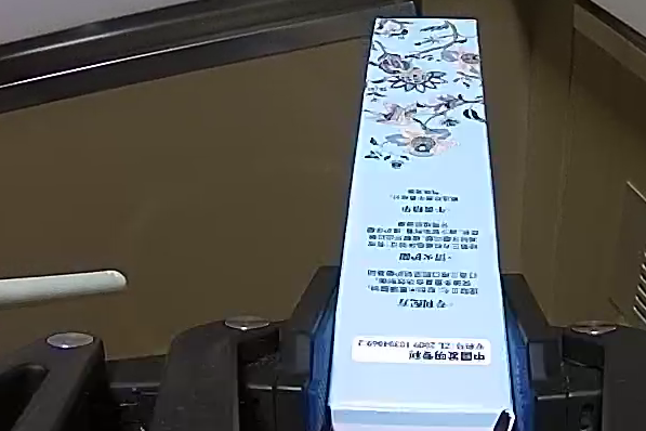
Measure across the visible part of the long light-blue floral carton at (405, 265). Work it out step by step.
Physical span ≈ 2.7 cm
Edge pixels: (341, 271), (498, 258)
Span in pixels = √((498 - 341)² + (271 - 258)²) = 158 px
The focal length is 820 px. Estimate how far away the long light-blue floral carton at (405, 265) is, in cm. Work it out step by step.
Depth = focal length · physical span / span in pixels = 820 · 2.7 / 158 = 14.0 cm
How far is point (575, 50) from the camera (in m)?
0.440
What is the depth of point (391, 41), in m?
0.205
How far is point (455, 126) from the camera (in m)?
0.172
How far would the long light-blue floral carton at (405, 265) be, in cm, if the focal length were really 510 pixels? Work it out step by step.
Depth = focal length · physical span / span in pixels = 510 · 2.7 / 158 = 8.7 cm
